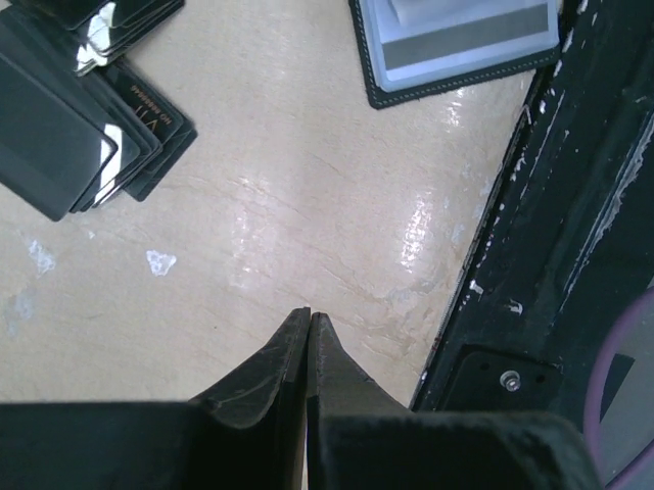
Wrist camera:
I need to know: is the spot at pixel (81, 111) nearer the camera than the spot at pixel (476, 372) is?
A. No B. Yes

B

Give me the range from the camera to the spot at pixel (448, 382).
A. 17.3 centimeters B. 49.2 centimeters C. 29.2 centimeters

C

Is the separation between the spot at pixel (616, 381) and the camera under 22 centimeters?
A. Yes B. No

B

I'd like the distance from the camera to the spot at pixel (454, 208).
A. 16.0 centimeters B. 25.9 centimeters C. 41.8 centimeters

B

In this photo, does the spot at pixel (237, 162) lie less than 60 centimeters from the point the shot was taken from?
A. Yes B. No

A

